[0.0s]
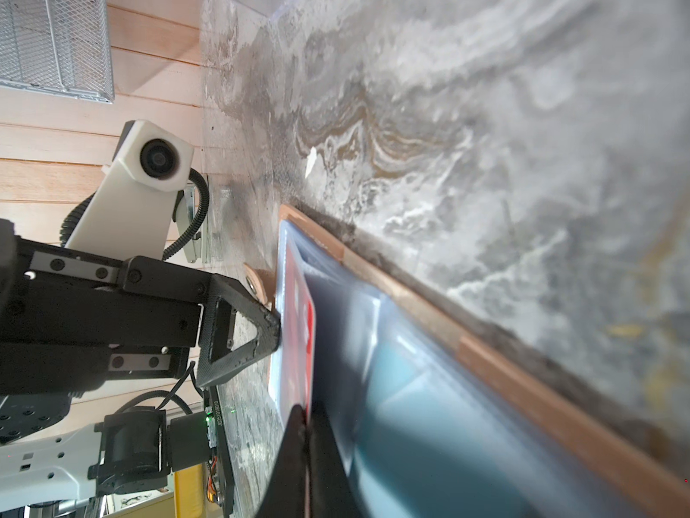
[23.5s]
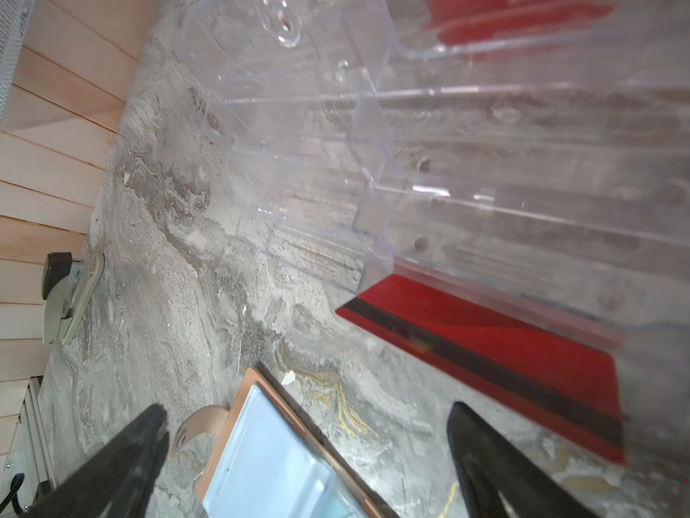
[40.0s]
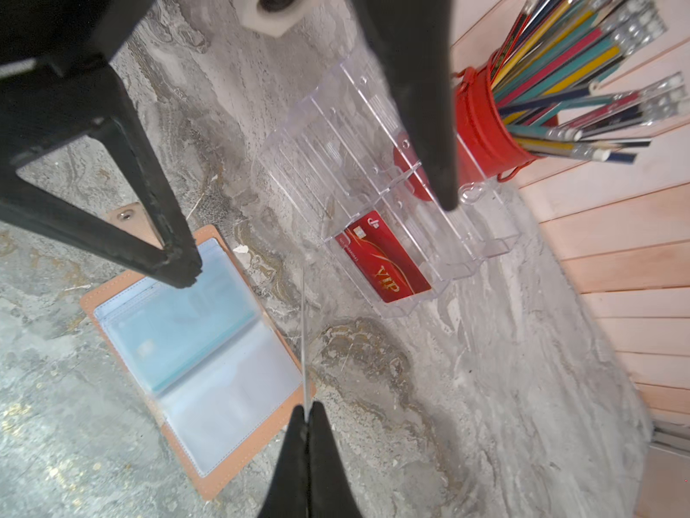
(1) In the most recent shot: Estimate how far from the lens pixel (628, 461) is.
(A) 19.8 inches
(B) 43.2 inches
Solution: (A)
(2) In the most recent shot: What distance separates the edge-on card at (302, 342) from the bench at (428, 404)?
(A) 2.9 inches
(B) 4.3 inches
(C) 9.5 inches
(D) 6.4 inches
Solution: (D)
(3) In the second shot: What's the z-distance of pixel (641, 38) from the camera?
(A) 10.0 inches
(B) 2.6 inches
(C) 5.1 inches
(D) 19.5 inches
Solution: (C)
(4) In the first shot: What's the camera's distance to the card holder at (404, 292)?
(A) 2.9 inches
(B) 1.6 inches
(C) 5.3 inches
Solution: (A)
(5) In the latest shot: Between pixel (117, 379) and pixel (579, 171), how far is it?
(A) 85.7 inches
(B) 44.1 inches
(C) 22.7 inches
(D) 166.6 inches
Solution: (C)
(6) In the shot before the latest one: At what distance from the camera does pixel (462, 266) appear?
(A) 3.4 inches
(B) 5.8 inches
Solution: (B)
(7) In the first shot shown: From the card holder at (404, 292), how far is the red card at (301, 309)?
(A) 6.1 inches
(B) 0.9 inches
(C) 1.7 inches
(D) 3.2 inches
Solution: (C)
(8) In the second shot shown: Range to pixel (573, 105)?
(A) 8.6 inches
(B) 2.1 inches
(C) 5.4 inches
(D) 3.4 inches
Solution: (C)
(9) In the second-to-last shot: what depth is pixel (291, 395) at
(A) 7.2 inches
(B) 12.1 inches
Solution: (A)
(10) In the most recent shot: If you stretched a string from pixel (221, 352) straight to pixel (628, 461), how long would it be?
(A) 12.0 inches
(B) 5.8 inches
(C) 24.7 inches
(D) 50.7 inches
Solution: (C)
